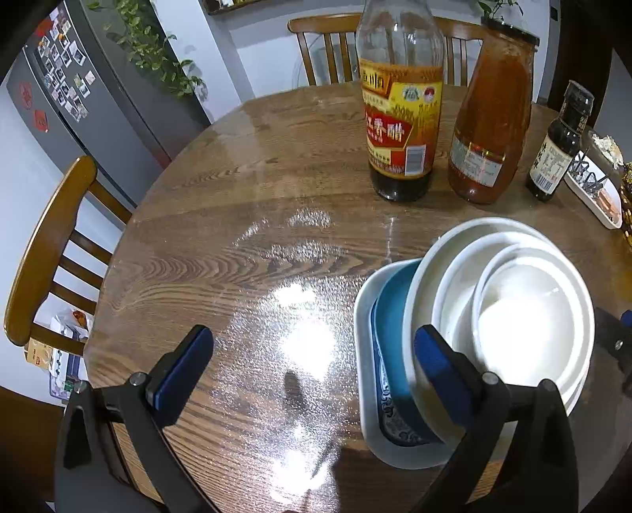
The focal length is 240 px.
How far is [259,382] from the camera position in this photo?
170 millimetres

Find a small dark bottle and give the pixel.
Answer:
[557, 154]

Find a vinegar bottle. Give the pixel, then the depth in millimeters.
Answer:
(401,130), 152 millimeters

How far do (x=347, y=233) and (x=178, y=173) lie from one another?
0.32 metres

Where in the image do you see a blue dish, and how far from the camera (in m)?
(391, 328), 0.143 m

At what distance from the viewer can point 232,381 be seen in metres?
0.17

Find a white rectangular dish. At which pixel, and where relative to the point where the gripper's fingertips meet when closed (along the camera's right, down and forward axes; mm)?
[362,347], offset (31, 26, 25)

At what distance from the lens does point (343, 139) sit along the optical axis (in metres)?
0.30

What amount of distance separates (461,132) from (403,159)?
6.5cm

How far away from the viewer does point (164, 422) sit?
0.06 meters

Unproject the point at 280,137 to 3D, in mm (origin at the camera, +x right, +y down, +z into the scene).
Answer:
(-55, -181, 328)

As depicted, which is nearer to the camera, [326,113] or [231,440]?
[231,440]

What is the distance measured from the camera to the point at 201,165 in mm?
339

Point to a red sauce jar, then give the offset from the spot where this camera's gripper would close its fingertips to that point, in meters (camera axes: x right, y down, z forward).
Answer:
(490, 130), offset (0.138, -0.136, 0.006)

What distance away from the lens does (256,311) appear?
200 millimetres

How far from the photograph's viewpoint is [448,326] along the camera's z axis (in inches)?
4.28

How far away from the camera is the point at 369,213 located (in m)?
0.23

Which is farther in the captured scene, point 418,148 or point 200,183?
point 200,183

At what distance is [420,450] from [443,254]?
131 millimetres

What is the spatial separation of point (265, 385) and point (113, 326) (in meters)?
0.23

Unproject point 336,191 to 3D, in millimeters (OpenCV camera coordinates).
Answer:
(21, -70, 250)

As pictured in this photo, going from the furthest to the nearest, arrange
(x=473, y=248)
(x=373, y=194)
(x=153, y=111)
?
(x=153, y=111), (x=373, y=194), (x=473, y=248)
